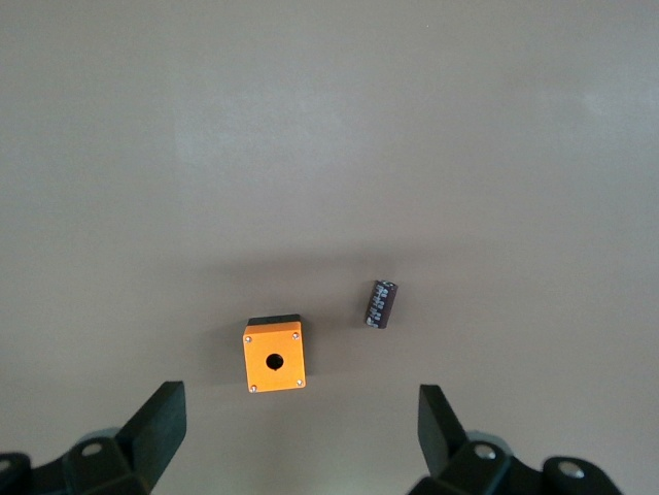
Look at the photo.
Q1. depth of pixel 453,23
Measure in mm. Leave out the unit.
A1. 509

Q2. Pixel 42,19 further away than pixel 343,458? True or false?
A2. false

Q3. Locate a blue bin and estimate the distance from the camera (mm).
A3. blue bin not found

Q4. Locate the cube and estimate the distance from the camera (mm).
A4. 275,357, 510 mm

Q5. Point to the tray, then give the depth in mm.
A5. not in the image

